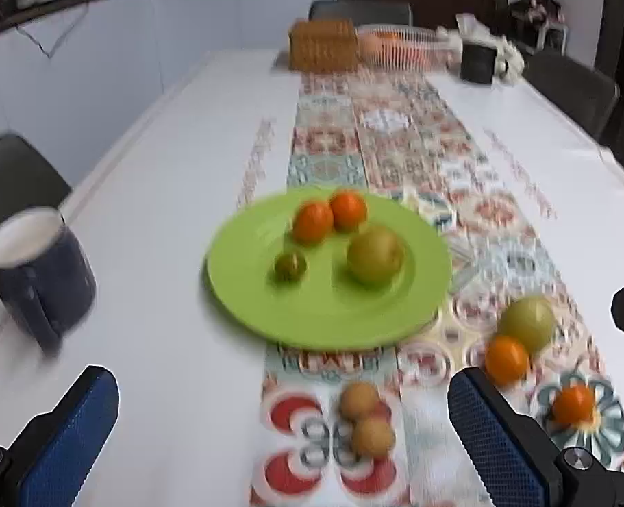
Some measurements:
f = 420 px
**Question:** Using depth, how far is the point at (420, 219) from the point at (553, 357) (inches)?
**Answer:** 7.5 in

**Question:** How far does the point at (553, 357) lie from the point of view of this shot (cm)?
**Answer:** 30.7 cm

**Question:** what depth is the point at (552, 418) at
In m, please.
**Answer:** 0.264 m

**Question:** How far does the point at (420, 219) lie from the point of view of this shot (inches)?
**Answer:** 16.6 in

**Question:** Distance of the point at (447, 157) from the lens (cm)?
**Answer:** 58.2 cm

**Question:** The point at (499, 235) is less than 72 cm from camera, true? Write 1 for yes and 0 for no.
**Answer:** 1

